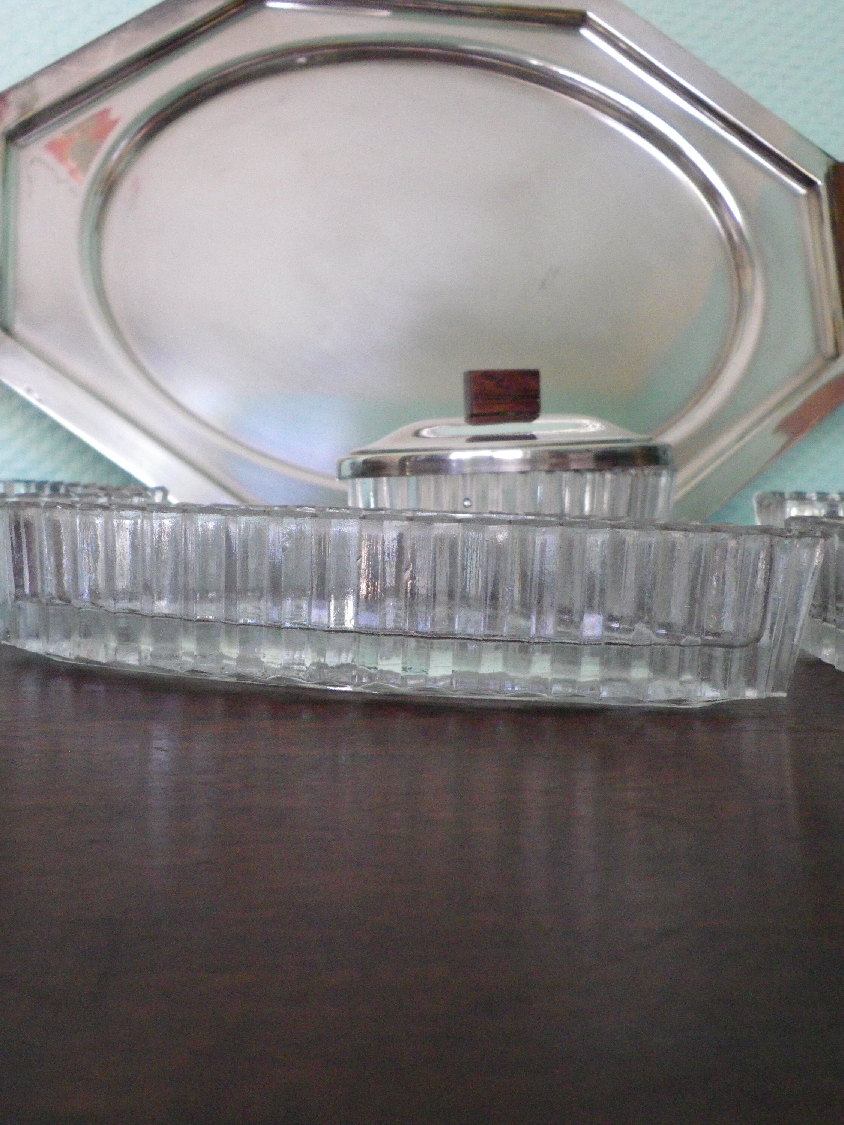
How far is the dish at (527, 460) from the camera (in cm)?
41.3
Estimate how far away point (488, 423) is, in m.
0.39
